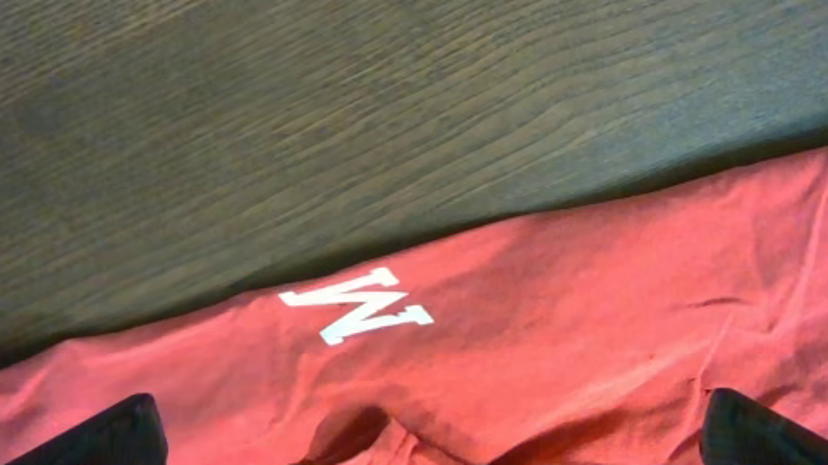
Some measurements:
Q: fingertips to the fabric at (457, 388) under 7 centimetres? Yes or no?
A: no
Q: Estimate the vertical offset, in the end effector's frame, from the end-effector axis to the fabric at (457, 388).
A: 7.6 centimetres down
